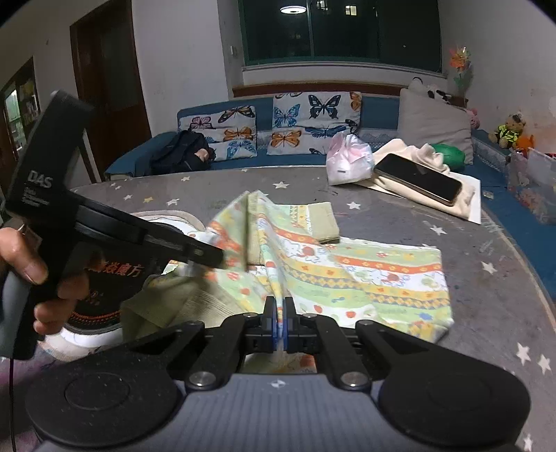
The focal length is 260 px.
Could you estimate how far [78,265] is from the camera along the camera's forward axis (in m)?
0.129

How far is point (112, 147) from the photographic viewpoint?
7.474 ft

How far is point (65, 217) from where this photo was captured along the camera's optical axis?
107 mm

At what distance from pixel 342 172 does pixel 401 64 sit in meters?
2.486

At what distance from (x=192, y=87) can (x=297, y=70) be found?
0.969m

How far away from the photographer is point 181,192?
500 millimetres

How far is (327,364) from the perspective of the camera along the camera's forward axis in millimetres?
65

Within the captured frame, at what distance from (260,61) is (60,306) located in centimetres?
271.7

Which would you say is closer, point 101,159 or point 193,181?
point 193,181

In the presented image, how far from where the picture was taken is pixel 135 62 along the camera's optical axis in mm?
1576

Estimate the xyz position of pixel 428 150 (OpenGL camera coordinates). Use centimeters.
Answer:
(29.0, 17.4, -41.5)

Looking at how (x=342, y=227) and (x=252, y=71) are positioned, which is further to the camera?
(x=252, y=71)

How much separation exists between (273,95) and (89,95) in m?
1.965

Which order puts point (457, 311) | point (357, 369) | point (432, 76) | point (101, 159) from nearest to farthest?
point (357, 369)
point (457, 311)
point (432, 76)
point (101, 159)

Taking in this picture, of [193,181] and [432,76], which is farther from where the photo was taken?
[432,76]

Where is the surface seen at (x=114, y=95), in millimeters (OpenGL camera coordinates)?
(-1682, 1480, -1937)

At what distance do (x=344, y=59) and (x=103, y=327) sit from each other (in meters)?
2.689

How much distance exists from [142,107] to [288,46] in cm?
149.1

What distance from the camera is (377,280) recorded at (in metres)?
0.258

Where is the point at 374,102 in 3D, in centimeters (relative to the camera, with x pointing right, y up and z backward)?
(66.1, 95.7, -151.6)

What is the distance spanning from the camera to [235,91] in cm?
190.0

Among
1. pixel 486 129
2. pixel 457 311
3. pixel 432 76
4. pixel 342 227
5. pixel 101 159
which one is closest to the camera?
pixel 457 311

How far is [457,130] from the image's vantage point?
1366 millimetres
